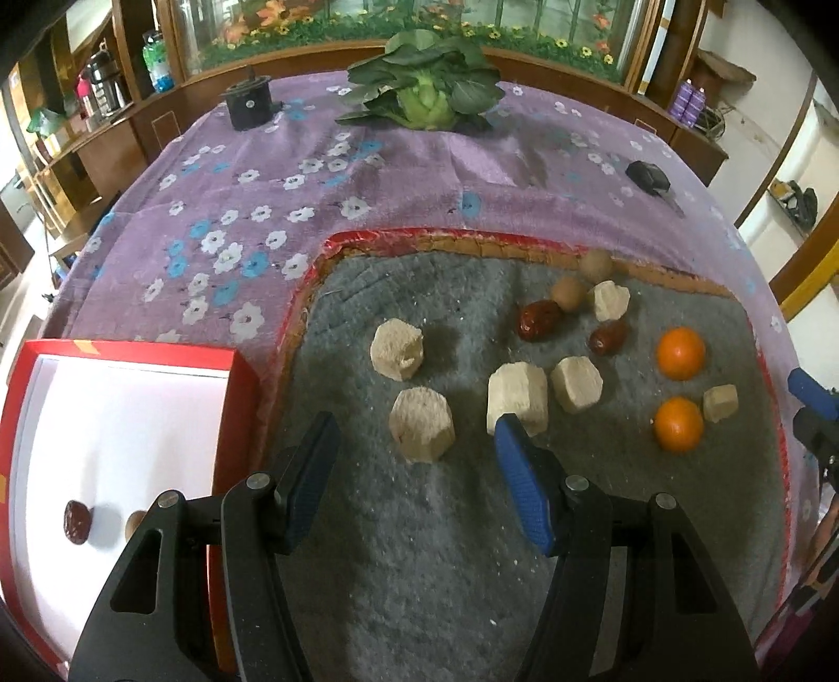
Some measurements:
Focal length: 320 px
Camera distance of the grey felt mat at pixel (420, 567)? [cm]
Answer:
11.0cm.
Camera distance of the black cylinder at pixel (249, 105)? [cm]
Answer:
27.9cm.
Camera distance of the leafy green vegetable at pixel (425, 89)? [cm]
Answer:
24.5cm.
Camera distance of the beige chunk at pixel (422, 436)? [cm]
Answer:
12.2cm.
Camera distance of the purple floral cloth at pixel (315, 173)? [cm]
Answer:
24.3cm.
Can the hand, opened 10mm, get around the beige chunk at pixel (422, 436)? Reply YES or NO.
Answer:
NO.
